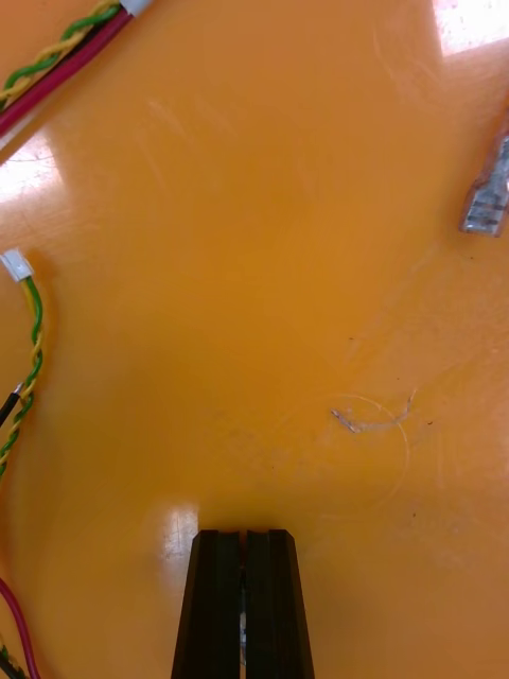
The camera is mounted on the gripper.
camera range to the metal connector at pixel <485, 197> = 74 mm
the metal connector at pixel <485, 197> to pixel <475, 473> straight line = 59 mm
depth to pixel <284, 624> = 78 mm
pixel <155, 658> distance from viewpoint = 111 mm
